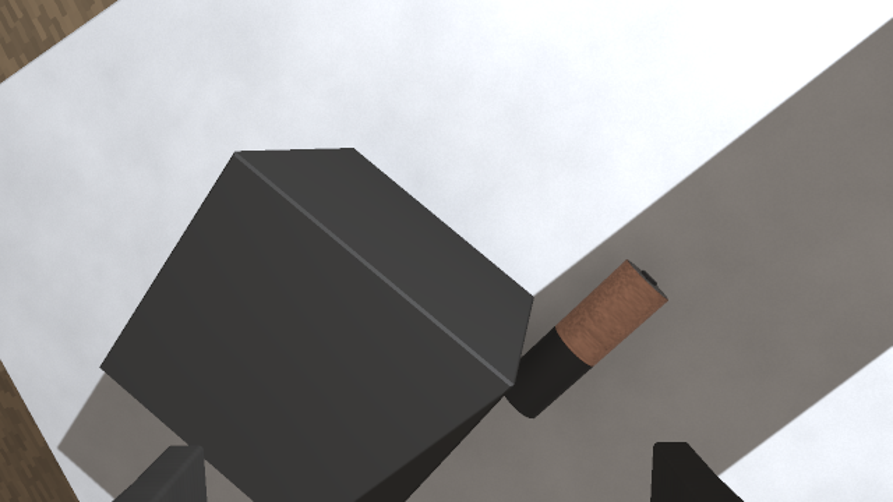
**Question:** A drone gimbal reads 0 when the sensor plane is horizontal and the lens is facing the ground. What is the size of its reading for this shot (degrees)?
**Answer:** 16

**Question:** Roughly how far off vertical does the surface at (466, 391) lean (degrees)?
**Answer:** 90

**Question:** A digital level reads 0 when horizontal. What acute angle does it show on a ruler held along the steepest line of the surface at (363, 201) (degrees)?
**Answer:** 90

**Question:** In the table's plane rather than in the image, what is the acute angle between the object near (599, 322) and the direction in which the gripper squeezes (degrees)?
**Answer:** 48

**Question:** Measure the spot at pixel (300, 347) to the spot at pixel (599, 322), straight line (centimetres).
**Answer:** 11

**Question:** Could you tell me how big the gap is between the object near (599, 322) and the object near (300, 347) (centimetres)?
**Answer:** 1

